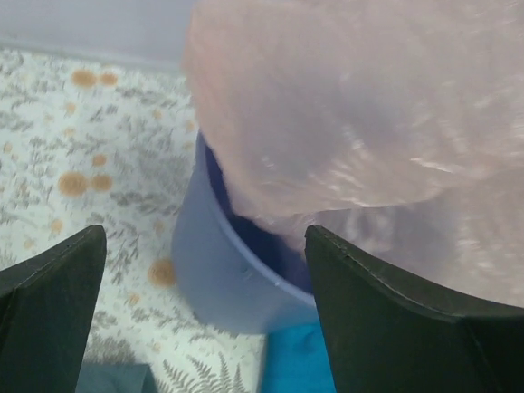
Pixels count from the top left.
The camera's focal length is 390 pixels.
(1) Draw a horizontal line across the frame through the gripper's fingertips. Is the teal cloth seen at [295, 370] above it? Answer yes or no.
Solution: No.
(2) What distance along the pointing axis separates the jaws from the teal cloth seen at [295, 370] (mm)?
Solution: Still 49 millimetres.
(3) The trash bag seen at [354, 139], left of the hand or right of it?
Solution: From what I can see, right.
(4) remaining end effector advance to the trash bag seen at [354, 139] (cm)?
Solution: Roughly 8.7 centimetres ahead of the tips.
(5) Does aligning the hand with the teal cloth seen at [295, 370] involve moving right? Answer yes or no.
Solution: yes
